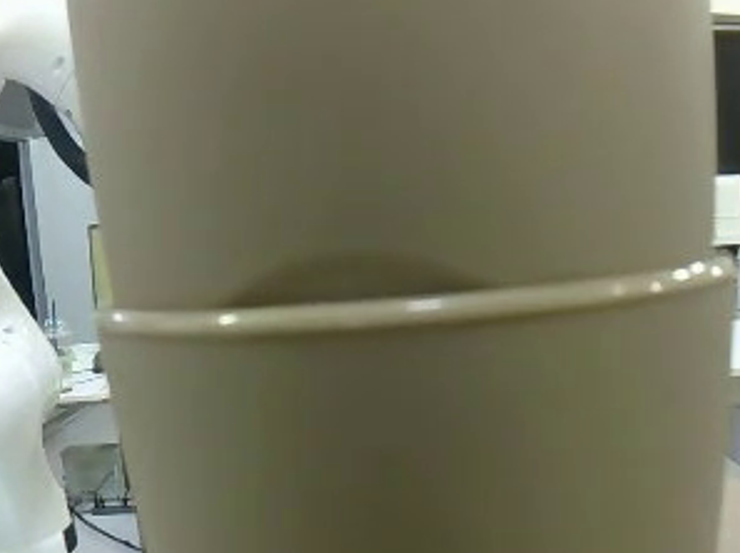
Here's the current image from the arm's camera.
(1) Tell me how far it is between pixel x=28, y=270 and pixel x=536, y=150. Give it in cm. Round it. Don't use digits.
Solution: six hundred three centimetres
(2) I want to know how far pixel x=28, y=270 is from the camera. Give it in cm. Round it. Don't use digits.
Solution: five hundred sixty-six centimetres
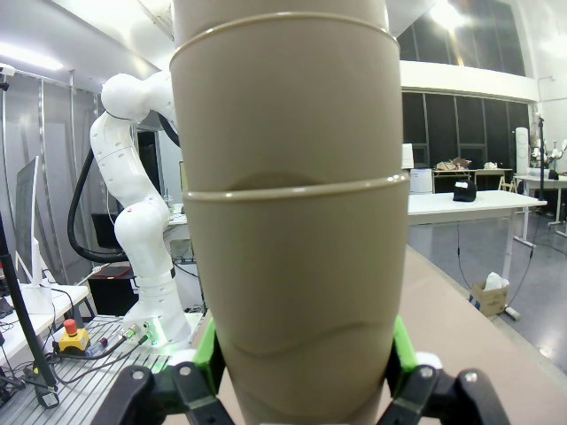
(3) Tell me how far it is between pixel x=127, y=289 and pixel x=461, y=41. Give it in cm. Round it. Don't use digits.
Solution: six hundred forty-one centimetres
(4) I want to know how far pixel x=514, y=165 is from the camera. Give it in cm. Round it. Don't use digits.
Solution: five hundred forty-one centimetres
